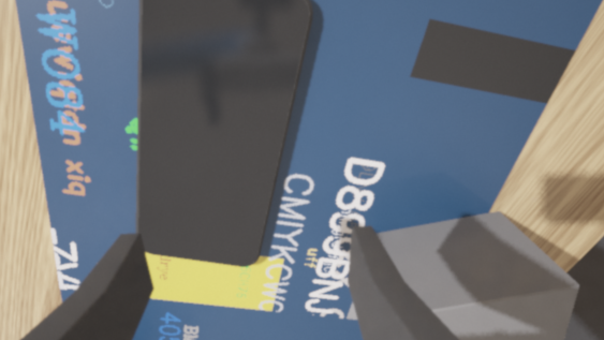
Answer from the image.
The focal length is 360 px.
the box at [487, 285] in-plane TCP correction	Right: 10.9 cm, then down: 4.8 cm
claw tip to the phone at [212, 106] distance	9.2 cm
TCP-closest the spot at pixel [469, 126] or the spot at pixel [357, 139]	The spot at pixel [357, 139]
